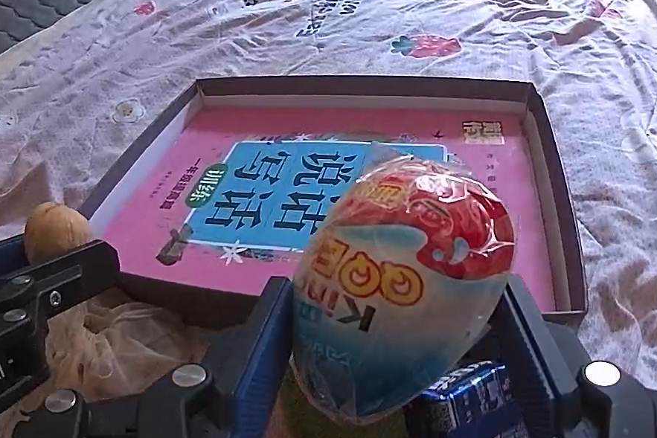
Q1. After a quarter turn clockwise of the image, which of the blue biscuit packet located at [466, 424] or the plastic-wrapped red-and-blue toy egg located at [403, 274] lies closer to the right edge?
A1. The plastic-wrapped red-and-blue toy egg

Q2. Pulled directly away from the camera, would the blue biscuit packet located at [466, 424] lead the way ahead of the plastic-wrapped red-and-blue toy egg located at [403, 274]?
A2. Yes

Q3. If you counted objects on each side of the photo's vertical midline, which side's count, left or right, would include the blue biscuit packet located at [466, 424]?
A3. Right

